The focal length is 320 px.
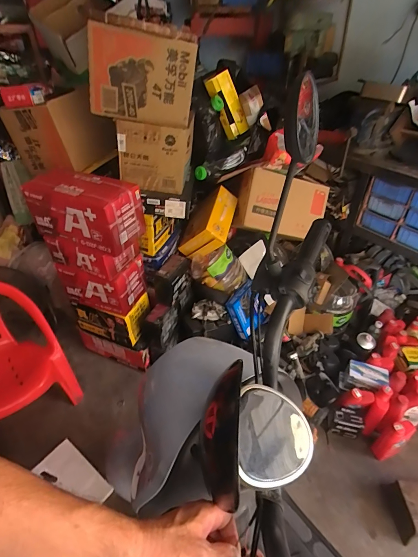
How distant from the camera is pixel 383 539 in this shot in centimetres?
116.9

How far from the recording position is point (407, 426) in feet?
4.35

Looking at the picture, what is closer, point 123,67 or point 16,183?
point 123,67

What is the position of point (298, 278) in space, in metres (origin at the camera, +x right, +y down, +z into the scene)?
(0.130, 0.000, 0.461)

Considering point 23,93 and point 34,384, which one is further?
point 34,384

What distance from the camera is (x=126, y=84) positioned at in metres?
1.16

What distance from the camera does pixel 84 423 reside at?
155.1 cm

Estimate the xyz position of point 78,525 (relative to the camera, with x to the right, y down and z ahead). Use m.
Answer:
(-0.130, 0.245, 0.316)

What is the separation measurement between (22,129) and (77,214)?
0.46 m

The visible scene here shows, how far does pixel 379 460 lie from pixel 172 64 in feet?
5.94

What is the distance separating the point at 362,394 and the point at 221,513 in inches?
48.63

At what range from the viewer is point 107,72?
45.71 inches

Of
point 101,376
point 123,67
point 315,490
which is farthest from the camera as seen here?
point 101,376

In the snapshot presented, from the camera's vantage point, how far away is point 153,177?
1.35 meters

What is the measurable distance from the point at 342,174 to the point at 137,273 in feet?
4.77

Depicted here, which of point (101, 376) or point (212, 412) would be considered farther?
point (101, 376)

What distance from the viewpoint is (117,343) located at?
5.449 ft

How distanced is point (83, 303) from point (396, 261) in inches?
80.66

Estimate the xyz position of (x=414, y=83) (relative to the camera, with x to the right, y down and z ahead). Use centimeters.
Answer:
(123.4, -117.0, 191.0)

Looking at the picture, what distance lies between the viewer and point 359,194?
1947 millimetres

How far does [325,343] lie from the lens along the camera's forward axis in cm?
168.4

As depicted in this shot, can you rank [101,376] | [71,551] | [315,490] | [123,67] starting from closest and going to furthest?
[71,551] → [123,67] → [315,490] → [101,376]

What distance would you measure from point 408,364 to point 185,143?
1459 millimetres
